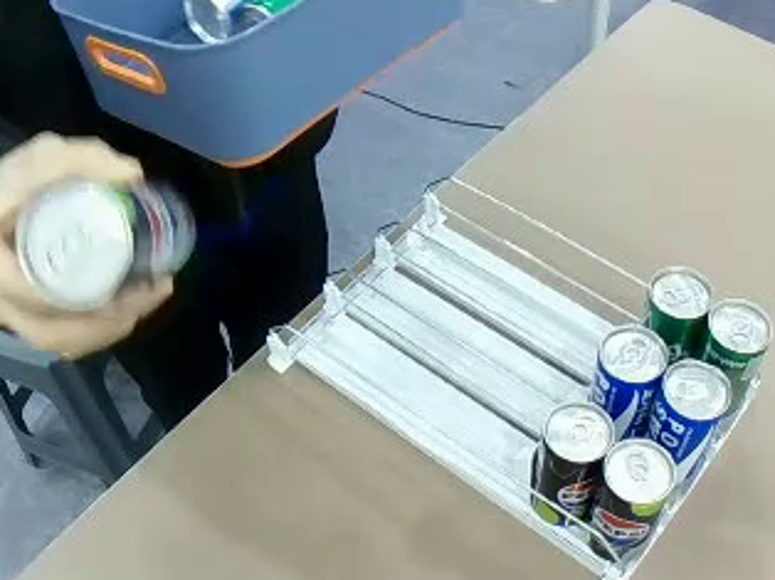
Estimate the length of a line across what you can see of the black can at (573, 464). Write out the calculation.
Actual size ≈ 4.7 cm
Edges: (536, 452), (597, 472)
Size in pixels = √((597 - 536)² + (472 - 452)²) = 64 px
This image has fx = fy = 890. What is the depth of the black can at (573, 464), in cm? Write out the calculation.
Depth = focal length · actual size / size in pixels = 890 · 4.7 / 64 = 65.4 cm
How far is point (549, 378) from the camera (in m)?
0.786
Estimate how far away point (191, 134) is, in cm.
56.0
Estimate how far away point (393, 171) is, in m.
2.224
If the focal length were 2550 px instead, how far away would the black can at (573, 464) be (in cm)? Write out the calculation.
Depth = focal length · actual size / size in pixels = 2550 · 4.7 / 64 = 187.3 cm
